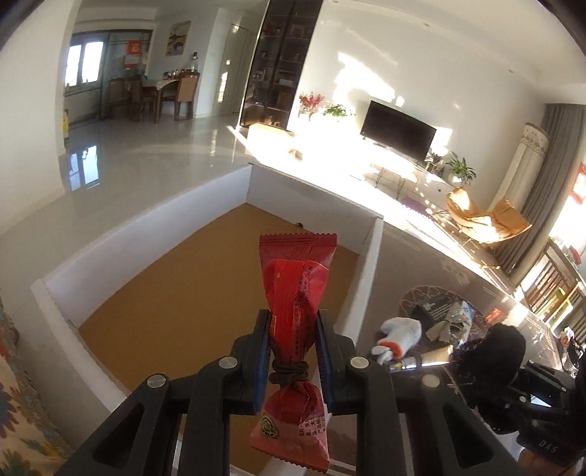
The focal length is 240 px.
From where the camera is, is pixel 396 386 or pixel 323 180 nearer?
pixel 396 386

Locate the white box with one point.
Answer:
[368,266]

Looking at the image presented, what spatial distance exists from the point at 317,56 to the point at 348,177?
1911 millimetres

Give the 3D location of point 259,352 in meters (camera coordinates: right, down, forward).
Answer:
(-0.013, 0.044, 0.084)

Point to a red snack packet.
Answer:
(297, 282)

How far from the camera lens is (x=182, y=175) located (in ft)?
7.113

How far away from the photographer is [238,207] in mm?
574

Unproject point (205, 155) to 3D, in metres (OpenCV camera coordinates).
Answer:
(-1.049, -1.019, 2.678)

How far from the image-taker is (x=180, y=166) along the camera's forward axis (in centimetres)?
232.1

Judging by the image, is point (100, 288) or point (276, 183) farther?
point (276, 183)

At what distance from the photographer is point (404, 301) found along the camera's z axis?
438 mm

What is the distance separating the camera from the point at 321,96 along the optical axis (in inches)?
117.65

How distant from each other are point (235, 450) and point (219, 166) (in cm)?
264.0

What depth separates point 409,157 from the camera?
2.758 m

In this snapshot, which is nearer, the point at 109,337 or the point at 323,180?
the point at 109,337

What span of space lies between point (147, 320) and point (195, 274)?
119 mm

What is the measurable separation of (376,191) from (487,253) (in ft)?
5.383

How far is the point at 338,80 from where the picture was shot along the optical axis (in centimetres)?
279.3

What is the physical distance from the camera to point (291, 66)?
2881mm
